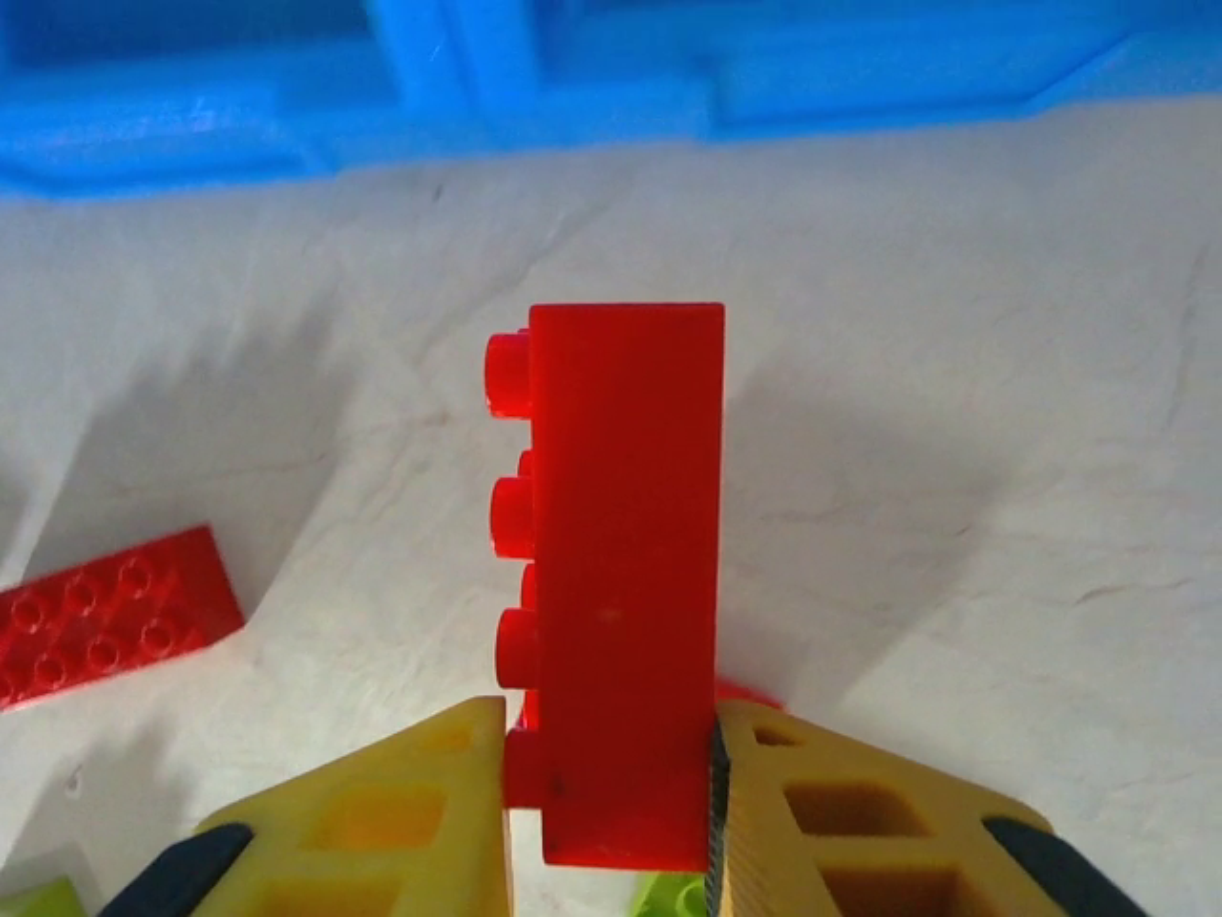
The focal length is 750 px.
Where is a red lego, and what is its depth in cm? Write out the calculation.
Location: (149, 602)
Edge pixels: (89, 564), (124, 671)
Size in the image = sqrt((124 - 89)^2 + (671 - 564)^2) = 113 px
Actual size ≈ 2.9 cm
Depth = focal length * actual size / size in the image = 750 * 2.9 / 113 = 19.2 cm
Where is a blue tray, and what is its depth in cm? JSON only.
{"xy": [128, 96], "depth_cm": 14.0}
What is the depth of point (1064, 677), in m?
0.192
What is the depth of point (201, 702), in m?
0.216
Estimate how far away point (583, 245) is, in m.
0.192
